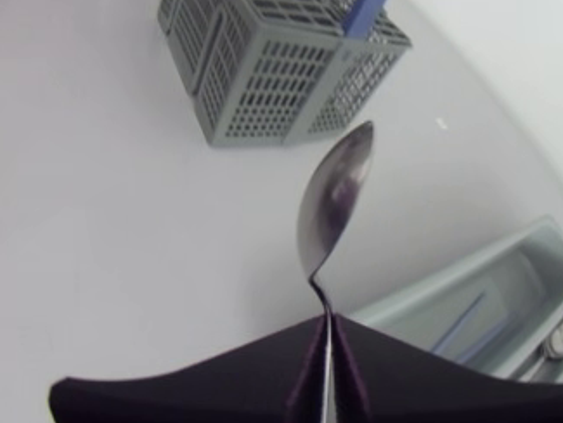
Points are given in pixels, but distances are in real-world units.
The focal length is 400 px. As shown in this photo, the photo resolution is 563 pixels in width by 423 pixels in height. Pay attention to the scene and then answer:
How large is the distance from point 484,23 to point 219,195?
69.0 cm

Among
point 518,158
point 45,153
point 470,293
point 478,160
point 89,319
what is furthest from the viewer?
point 518,158

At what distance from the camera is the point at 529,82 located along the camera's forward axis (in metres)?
0.605

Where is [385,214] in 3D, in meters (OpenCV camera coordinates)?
(0.093, 0.002, 0.346)

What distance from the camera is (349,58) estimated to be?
26.8cm

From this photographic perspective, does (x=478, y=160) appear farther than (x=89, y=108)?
Yes

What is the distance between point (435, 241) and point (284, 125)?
6.96 inches

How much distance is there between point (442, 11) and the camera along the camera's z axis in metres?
0.736

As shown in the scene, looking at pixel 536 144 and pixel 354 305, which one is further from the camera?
pixel 536 144

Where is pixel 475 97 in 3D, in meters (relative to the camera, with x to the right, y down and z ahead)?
(0.332, -0.202, 0.607)

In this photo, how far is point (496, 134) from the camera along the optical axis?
1.827 ft

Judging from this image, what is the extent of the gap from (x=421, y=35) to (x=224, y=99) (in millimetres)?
574

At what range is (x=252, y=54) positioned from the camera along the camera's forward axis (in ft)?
0.778

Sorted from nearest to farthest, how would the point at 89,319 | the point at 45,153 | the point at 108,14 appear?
the point at 89,319, the point at 45,153, the point at 108,14

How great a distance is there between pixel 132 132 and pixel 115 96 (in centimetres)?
4.6

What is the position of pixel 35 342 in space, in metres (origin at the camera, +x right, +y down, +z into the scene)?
(-0.142, 0.072, 0.184)

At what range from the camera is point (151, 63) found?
343 millimetres

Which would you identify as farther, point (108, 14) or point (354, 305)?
point (108, 14)

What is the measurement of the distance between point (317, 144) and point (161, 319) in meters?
0.218

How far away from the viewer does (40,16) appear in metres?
0.325

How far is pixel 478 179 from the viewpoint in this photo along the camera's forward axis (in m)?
0.452

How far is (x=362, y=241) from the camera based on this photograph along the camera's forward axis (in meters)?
0.316

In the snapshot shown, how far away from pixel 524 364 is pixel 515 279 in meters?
0.100
